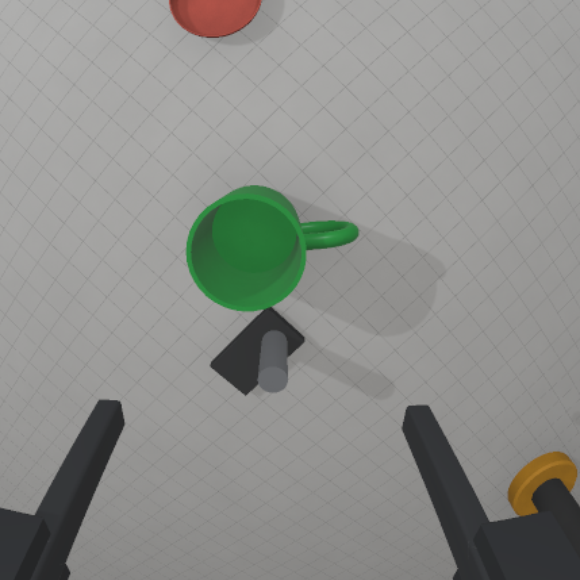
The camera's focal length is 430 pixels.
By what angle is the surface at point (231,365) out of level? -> 0 deg
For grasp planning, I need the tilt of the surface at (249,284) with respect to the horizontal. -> 90 deg
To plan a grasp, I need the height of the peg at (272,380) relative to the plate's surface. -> 0.06m
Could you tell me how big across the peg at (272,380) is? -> 0.02m
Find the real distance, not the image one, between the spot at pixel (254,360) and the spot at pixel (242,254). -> 0.09m
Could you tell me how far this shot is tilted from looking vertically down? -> 17 deg
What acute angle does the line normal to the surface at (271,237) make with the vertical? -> 0 deg
